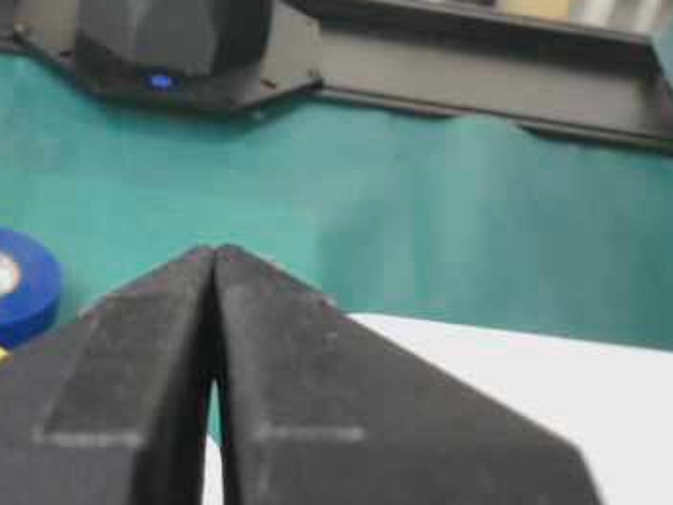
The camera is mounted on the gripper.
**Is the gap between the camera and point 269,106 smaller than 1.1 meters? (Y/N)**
Y

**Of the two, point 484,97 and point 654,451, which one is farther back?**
point 484,97

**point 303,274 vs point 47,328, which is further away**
point 303,274

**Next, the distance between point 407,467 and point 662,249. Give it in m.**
0.702

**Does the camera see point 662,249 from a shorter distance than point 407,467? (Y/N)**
N

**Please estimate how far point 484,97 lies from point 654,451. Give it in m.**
0.344

